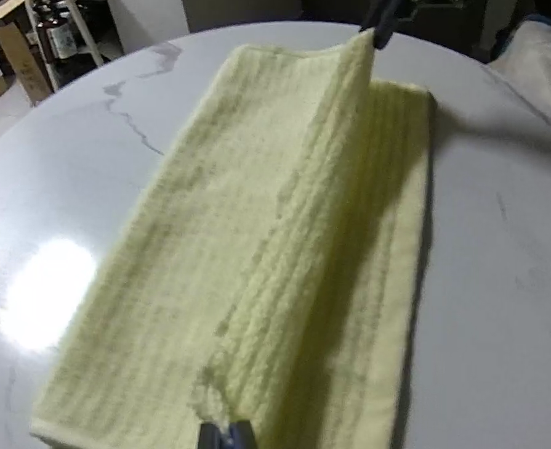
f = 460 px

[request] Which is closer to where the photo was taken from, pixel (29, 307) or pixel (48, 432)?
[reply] pixel (48, 432)
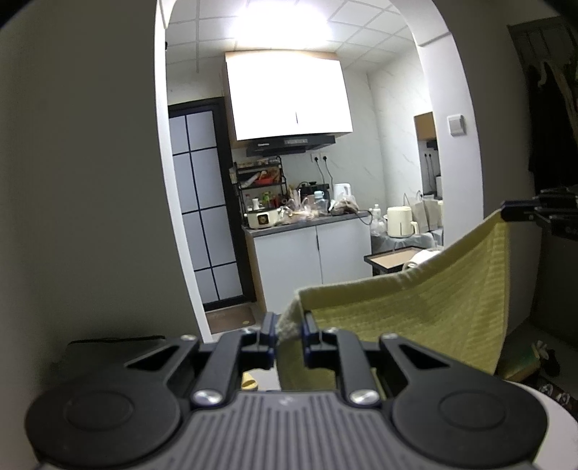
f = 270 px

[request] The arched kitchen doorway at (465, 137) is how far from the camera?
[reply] 85.9cm
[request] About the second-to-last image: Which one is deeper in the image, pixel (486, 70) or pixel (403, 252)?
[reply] pixel (486, 70)
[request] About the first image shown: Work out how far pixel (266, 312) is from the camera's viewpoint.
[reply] 19.7cm
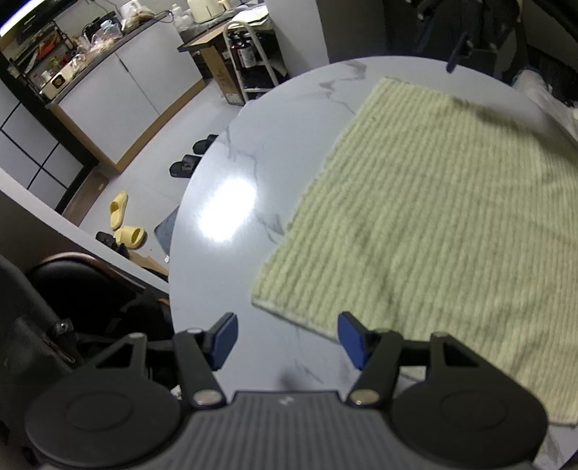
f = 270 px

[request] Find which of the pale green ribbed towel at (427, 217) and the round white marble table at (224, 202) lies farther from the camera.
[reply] the round white marble table
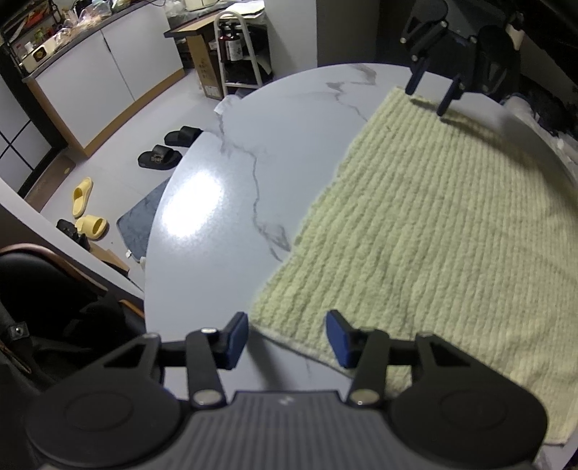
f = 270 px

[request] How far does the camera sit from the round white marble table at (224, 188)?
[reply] 22.7cm
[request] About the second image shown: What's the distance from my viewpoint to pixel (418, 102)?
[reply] 185.0cm
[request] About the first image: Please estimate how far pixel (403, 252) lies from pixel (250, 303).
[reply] 9.7cm
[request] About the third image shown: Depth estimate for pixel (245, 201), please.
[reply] 25.9cm
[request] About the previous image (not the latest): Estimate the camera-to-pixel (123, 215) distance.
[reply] 134.8cm
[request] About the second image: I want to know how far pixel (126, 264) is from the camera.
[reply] 59.6cm
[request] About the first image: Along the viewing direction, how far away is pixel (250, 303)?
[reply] 20.3cm
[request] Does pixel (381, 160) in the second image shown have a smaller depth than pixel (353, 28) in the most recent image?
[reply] nope
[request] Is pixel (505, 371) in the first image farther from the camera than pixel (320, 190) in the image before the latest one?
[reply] nope
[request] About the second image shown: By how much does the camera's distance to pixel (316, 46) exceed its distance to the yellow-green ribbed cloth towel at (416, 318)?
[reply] 152.9cm
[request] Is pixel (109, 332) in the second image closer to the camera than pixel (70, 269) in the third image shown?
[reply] nope
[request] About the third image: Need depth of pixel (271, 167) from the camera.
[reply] 27.1cm
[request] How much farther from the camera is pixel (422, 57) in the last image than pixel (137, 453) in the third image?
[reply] 17.5cm
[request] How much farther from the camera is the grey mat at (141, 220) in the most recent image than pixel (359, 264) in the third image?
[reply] 87.1cm
